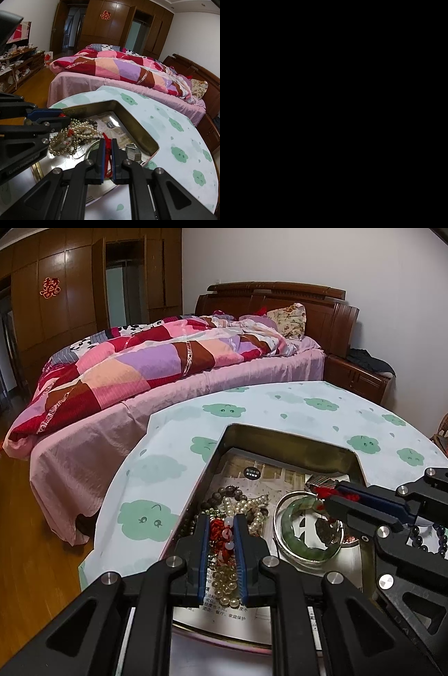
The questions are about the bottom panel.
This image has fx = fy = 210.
Going straight from the tabletop at (286, 407) to the metal tin at (290, 444) covers 15.1 centimeters.
Along the viewing axis, the tabletop at (286, 407) lies beyond pixel (276, 442) by 12.5 centimeters.
From the lens, pixel (257, 483) is about 22.5 centimeters away.
The depth of the metal tin at (290, 444) is 23.1 centimeters.
Taking depth into account, pixel (183, 287) and pixel (103, 569) are 393.2 centimeters apart.
